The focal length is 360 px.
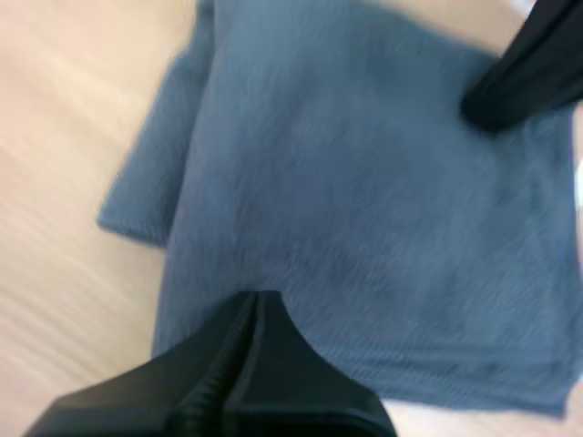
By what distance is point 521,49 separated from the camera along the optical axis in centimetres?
16.5

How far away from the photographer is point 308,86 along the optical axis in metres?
0.186

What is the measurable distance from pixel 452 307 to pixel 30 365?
0.634ft

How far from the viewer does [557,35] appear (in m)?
0.148

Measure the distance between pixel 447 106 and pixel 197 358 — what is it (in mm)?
200

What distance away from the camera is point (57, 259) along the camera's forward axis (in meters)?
0.161

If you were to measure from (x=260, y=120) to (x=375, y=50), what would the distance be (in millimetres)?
92

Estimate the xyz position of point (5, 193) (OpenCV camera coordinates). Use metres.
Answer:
(-0.138, -0.011, 0.165)

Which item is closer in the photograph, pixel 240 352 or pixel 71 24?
pixel 240 352

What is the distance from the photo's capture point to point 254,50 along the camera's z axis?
0.597ft

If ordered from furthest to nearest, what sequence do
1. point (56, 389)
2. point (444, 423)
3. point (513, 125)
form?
point (513, 125) → point (444, 423) → point (56, 389)

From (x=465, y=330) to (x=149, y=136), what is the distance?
0.186 metres

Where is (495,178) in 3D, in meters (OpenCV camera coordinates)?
(0.115, -0.022, 0.205)

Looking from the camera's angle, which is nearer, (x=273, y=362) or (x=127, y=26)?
(x=273, y=362)

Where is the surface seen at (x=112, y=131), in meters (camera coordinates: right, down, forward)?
(-0.097, -0.044, 0.184)

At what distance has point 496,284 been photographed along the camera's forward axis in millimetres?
185

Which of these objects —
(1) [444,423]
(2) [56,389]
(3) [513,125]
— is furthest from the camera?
(3) [513,125]

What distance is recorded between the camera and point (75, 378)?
149mm

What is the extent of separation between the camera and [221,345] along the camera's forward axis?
81mm

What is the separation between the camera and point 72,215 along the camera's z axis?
168 mm

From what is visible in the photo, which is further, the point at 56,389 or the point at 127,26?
the point at 127,26

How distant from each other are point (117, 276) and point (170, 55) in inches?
5.03

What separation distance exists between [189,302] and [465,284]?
13.6cm
